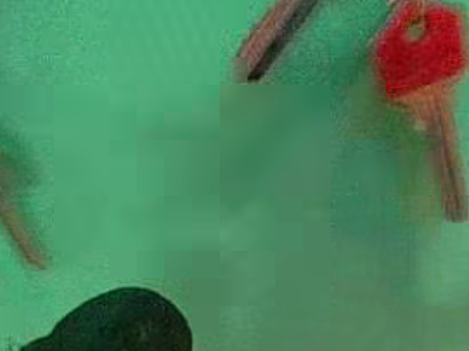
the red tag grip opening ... 18 mm.
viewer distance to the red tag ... 132 mm.
